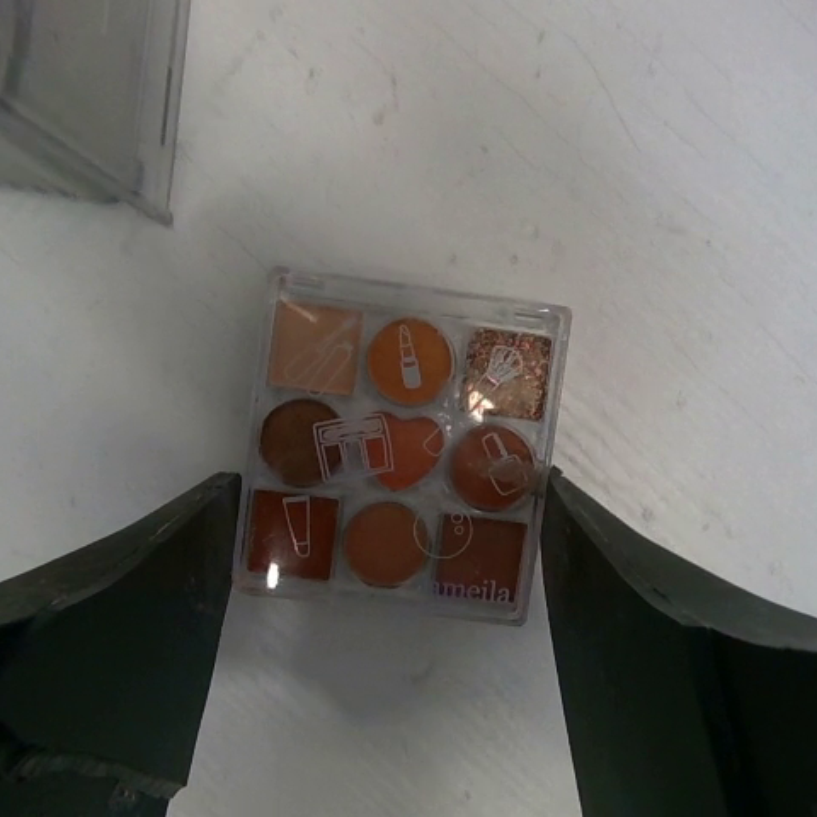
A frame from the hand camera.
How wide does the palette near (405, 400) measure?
I'd say 6.3 centimetres.
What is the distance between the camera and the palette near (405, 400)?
About 14.0 centimetres.
